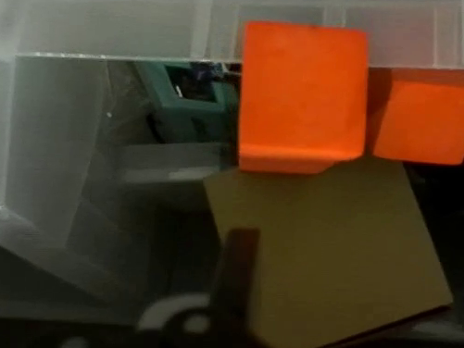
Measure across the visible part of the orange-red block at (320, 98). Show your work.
Real span ≈ 3.5 cm
Edges: (241, 95), (366, 101)
Span in the image = √((366 − 241)² + (101 − 95)²) = 125 px
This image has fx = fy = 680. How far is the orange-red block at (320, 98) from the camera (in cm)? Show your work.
Distance from the camera = focal length × real span ÷ span in the image = 680 × 3.5 ÷ 125 = 19.0 cm
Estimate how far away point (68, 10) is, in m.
0.266
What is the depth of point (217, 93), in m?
0.341
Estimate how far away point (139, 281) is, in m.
0.421
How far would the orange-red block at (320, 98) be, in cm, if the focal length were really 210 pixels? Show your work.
Distance from the camera = focal length × real span ÷ span in the image = 210 × 3.5 ÷ 125 = 5.9 cm
